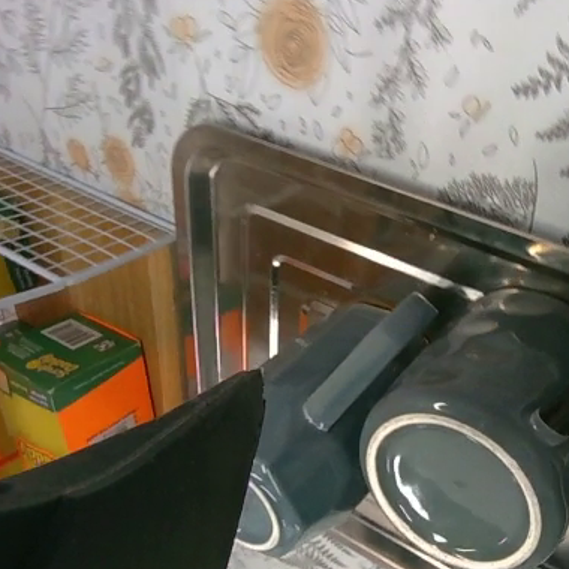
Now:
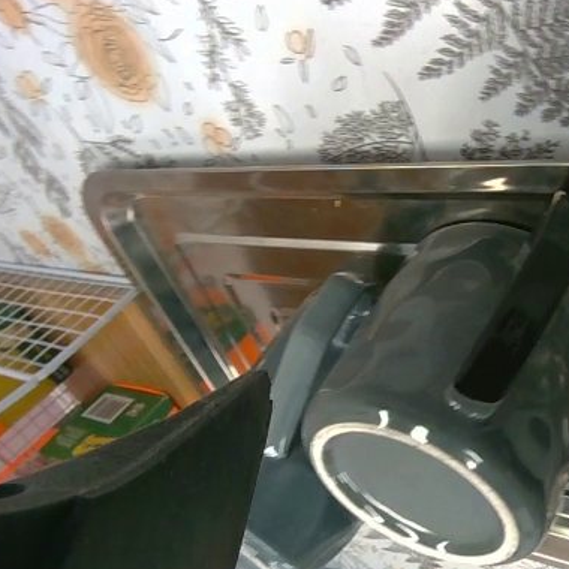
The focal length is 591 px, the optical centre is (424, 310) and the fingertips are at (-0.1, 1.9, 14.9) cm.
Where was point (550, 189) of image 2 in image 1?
out of view
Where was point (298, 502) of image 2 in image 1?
[326, 473]
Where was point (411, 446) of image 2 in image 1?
[487, 449]
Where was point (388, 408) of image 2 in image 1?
[476, 414]
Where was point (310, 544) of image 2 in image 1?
[322, 514]
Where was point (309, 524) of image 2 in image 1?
[327, 496]
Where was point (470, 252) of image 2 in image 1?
[547, 318]
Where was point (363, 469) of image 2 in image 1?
[418, 458]
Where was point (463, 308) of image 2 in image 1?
[542, 358]
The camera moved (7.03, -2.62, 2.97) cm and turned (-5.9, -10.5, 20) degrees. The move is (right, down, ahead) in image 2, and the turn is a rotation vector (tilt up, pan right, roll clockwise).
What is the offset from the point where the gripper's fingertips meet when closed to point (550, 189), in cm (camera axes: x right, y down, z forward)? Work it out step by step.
Match in image 1: out of view, so can't triangulate
Depth by eye ≈ 18.3 cm
Right of the camera = (x - centre x) * depth / focal length = (550 - 424) * 18.3 / 591 = 3.9 cm
Down from the camera = (y - centre y) * depth / focal length = (189 - 310) * 18.3 / 591 = -3.7 cm
From the fingertips = (right, down, depth) - fingertips = (3.9, -3.7, 18.3) - (-0.1, 1.9, 14.9) = (4.0, -5.6, 3.4) cm
Would closing now pinch that exact spot? no
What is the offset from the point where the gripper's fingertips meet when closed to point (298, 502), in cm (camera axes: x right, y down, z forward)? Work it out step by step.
Match in image 1: (326, 473)
Lens distortion: small
Without the rotation = (326, 473) rotated by (5.9, 10.5, -20) degrees = (483, 414)
Shift in x = 483 - 298 = 185 px
Pixels from centre = 483 - 424 = 59 px
Depth = (focal length * move right - pixels from centre * move ahead) / shift = (591 * 7.03 - 59 * 2.97) / 185 = (4154.73 - 175.23) / 185 = 3979.5 / 185 = 21.5 cm
Right of the camera = (x - centre x) * depth / focal length = (298 - 424) * 21.5 / 591 = -4.6 cm
Down from the camera = (y - centre y) * depth / focal length = (502 - 310) * 21.5 / 591 = 7.0 cm
From the fingertips = (right, down, depth) - fingertips = (-4.6, 7.0, 21.5) - (-0.1, 1.9, 14.9) = (-4.5, 5.1, 6.6) cm
Would closing now pinch that exact spot? no
